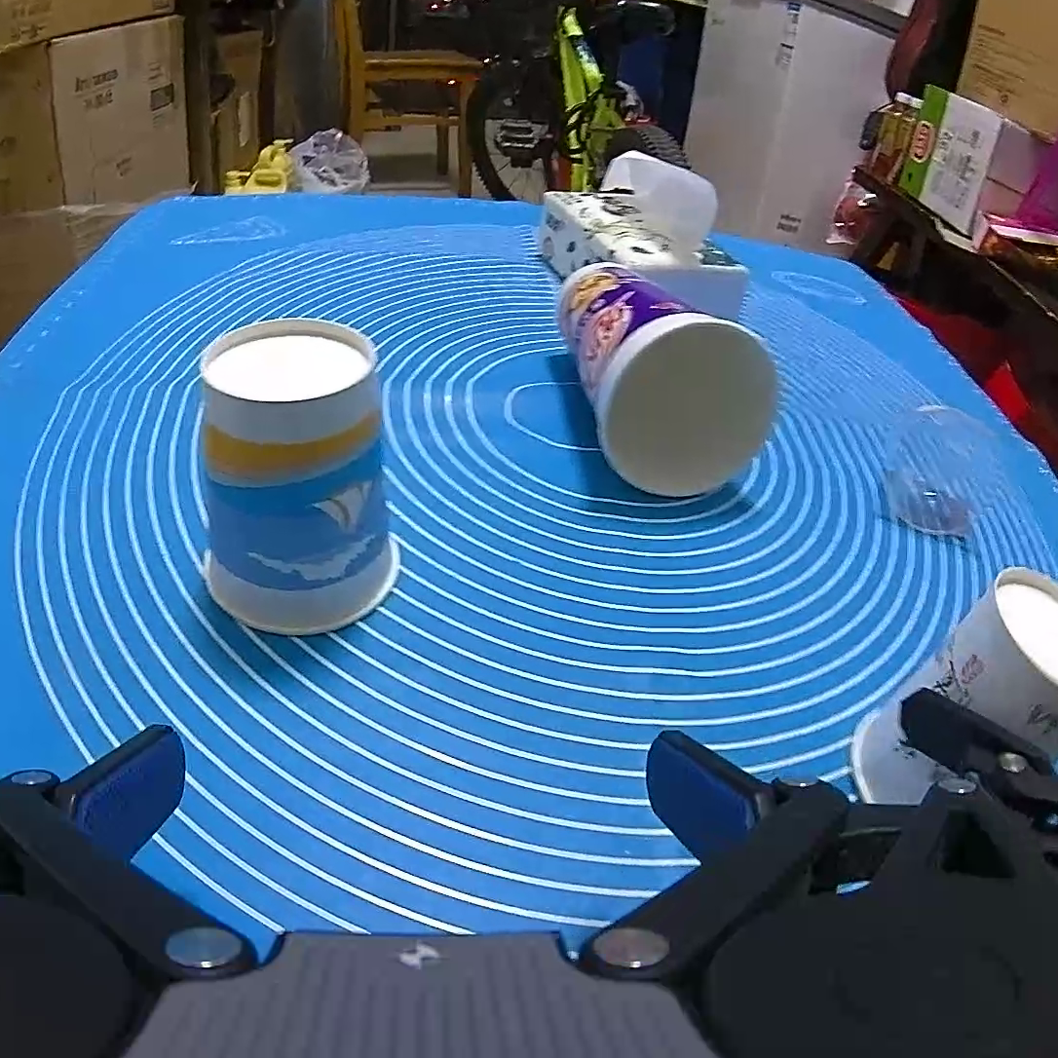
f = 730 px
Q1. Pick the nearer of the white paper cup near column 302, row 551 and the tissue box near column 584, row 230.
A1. The white paper cup.

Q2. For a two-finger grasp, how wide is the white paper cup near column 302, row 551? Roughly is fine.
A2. Approximately 0.05 meters.

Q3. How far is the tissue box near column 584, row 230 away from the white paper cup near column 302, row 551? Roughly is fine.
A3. Approximately 0.32 meters.

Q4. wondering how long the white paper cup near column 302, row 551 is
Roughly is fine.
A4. Approximately 0.10 meters.

